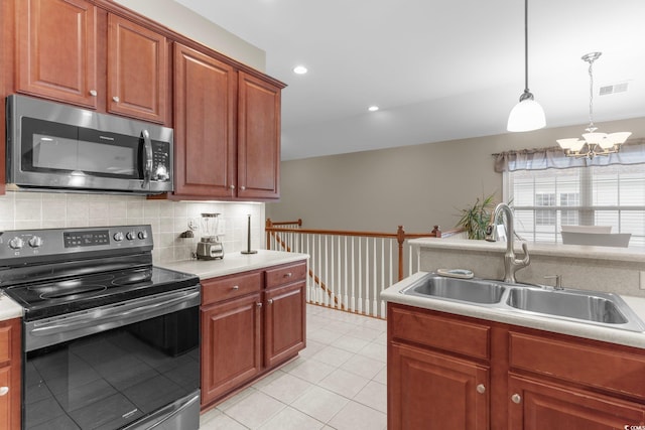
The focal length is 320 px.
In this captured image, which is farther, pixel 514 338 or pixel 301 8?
pixel 301 8

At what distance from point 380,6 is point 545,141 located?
3.81 m

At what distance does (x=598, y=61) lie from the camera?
11.1 ft

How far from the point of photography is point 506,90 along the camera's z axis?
405cm

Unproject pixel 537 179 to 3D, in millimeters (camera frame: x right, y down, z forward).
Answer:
(3364, -551, 5004)

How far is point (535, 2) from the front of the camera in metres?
2.41

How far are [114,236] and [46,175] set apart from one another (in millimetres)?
541

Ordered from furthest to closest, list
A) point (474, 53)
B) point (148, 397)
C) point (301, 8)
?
point (474, 53) > point (301, 8) > point (148, 397)

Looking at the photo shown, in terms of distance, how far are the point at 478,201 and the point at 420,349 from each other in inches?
172

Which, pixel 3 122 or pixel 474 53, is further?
pixel 474 53

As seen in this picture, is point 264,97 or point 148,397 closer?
point 148,397

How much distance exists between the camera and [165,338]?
69.3 inches

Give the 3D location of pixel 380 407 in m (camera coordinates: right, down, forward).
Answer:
(0.40, 1.31, 2.18)

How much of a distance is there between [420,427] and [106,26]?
8.84 ft

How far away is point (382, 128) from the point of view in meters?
5.45

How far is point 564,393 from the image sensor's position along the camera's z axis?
121 cm

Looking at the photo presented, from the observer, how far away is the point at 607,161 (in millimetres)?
4398

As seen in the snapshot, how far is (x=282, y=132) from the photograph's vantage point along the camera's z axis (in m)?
6.20

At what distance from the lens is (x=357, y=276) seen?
6035 mm

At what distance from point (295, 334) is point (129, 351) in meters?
1.38

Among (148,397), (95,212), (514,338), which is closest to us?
(514,338)

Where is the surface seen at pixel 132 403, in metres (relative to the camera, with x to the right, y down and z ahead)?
(-0.96, 0.96, 1.62)

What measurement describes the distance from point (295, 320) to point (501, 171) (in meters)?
4.21
